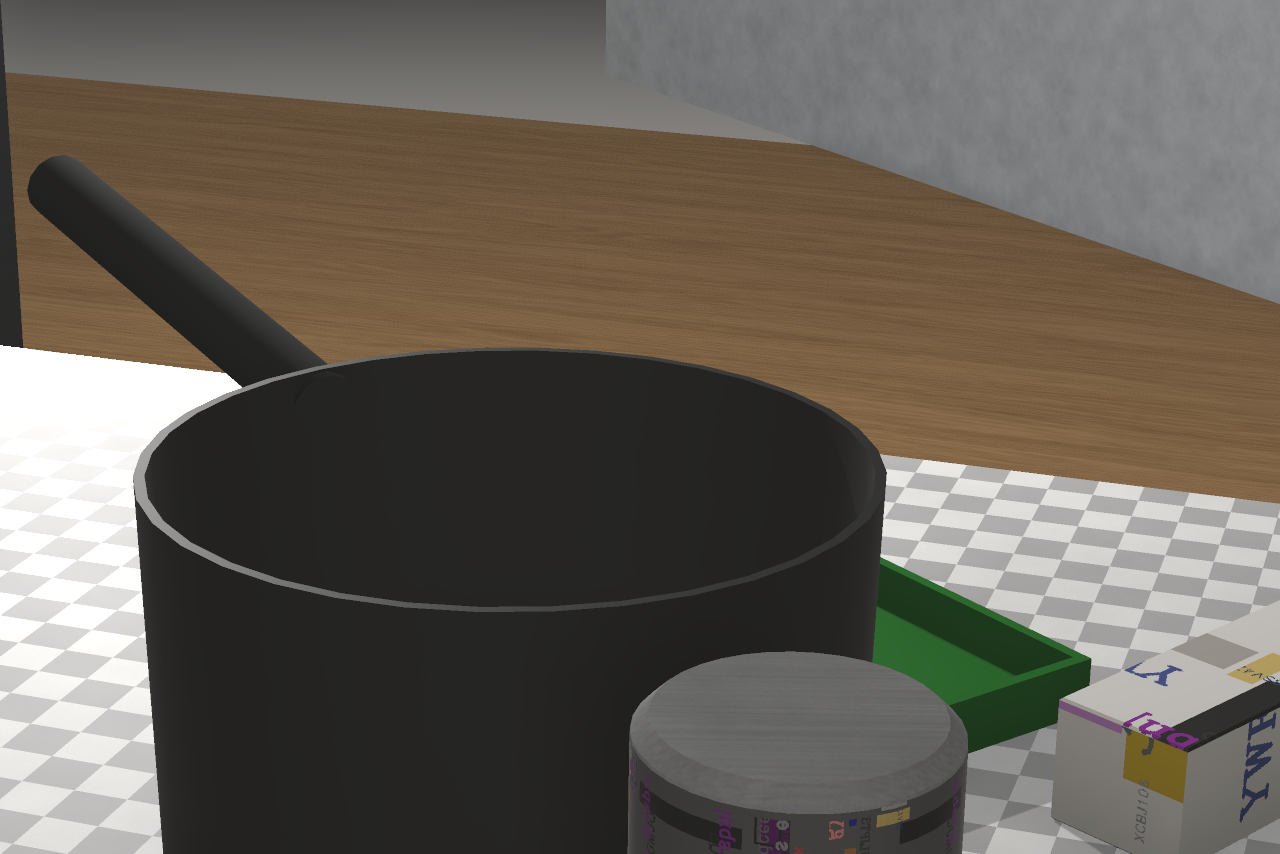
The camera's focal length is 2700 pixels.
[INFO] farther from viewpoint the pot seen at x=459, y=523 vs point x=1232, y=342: Point x=1232, y=342.
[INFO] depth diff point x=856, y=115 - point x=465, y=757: 188.1 inches.
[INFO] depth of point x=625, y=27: 238.9 inches.
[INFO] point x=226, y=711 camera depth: 26.2 inches.
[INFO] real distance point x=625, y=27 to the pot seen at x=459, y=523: 209.6 inches.
